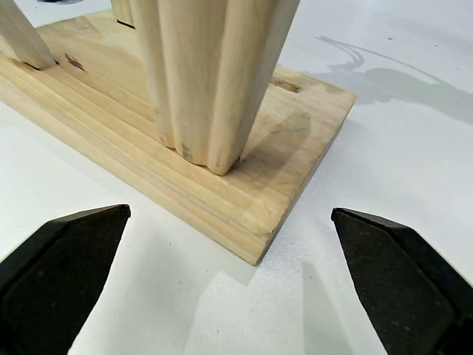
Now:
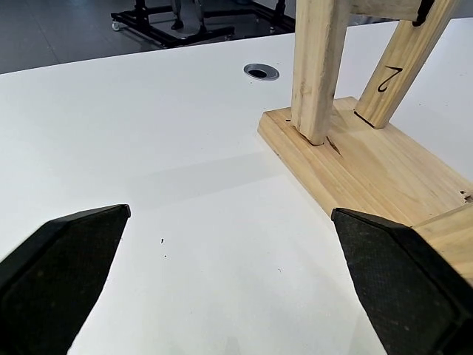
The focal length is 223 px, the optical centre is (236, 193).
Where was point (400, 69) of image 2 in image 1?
out of view
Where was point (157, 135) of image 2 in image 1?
out of view
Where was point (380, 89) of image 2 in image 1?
out of view
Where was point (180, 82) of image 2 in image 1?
out of view
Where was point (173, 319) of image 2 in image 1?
out of view
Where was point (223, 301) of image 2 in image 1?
out of view
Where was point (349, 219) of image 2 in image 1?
on the gripper
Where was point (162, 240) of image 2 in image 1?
out of view
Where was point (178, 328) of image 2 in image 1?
out of view
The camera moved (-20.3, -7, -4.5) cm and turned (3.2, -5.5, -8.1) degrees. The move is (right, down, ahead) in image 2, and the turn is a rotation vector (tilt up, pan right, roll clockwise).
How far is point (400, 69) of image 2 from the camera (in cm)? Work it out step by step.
Match in image 1: out of view, so can't triangulate
Depth ≈ 23.0 cm
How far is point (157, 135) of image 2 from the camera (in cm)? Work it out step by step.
Match in image 1: out of view, so can't triangulate
Depth ≈ 24.9 cm
